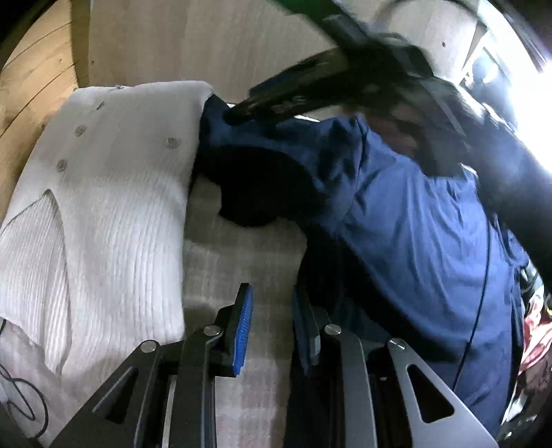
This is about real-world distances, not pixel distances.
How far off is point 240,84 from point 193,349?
0.268 metres

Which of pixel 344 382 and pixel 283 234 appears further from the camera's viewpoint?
pixel 283 234

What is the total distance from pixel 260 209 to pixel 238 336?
0.282ft

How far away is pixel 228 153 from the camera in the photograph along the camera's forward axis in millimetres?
142

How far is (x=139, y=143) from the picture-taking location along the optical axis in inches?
4.94

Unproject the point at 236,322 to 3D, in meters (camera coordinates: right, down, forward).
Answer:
(-0.015, 0.038, 0.081)

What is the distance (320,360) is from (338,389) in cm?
1.9

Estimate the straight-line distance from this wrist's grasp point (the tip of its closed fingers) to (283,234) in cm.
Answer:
4.0

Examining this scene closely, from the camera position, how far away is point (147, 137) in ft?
0.423

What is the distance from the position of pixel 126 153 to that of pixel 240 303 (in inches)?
5.20

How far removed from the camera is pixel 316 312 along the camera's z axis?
0.087m

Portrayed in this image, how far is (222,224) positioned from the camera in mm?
146

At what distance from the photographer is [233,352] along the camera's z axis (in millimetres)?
67

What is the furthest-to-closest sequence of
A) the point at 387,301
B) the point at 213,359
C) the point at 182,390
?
the point at 387,301
the point at 213,359
the point at 182,390

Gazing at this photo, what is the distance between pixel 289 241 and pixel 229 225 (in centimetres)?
4.4

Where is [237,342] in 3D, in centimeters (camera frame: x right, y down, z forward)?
(-1.4, 4.3, 7.2)

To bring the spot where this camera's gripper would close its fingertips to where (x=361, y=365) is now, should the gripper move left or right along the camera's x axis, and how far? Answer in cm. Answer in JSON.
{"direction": "right", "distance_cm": 2.7}

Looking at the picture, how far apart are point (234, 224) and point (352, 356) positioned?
11.5 centimetres

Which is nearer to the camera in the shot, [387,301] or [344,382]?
[344,382]

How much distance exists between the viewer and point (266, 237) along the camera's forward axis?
0.149 meters

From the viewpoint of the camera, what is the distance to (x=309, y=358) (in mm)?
64

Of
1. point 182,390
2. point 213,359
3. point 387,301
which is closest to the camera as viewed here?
point 182,390

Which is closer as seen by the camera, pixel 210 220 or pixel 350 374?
pixel 350 374

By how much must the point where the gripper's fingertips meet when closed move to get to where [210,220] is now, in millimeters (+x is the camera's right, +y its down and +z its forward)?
(-45, -42, 15)

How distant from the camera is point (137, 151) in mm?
123

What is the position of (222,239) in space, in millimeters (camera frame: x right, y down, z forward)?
(-35, 6, 142)
